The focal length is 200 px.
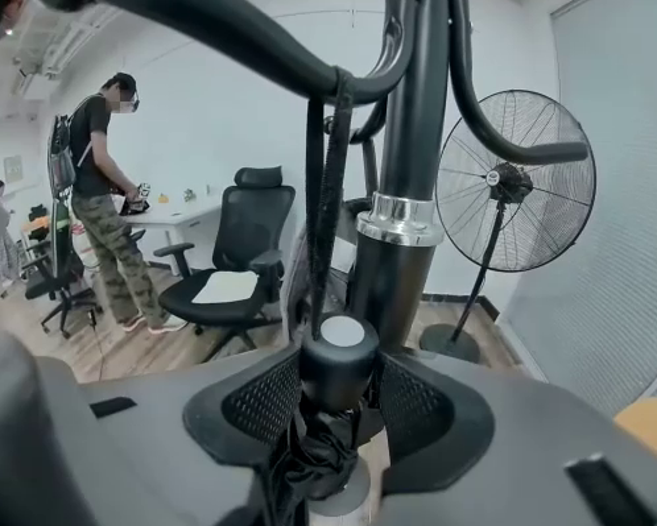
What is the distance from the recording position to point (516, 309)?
109.5 cm

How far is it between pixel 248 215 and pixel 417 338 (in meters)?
1.372

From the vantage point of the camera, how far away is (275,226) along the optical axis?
1206 millimetres

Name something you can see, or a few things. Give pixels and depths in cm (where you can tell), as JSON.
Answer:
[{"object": "folded black umbrella", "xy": [309, 468]}, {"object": "black metal coat stand", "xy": [413, 145], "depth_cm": 7.9}]

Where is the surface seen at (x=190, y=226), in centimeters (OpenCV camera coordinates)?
(-85.6, -21.4, 108.2)

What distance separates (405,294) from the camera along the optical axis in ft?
0.336

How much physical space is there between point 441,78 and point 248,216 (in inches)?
51.52

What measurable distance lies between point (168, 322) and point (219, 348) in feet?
1.743

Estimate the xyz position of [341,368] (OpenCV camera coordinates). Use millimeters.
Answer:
(6, 52, 91)

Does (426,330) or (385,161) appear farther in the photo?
(426,330)

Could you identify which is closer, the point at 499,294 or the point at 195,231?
the point at 499,294

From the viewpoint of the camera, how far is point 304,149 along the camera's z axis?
117.4cm

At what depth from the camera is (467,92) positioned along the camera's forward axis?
0.225 ft

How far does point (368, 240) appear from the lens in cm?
9.8

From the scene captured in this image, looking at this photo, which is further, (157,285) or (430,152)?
(157,285)

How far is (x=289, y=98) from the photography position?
103.7cm

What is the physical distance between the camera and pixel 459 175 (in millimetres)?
725

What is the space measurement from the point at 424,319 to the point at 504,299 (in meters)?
0.684
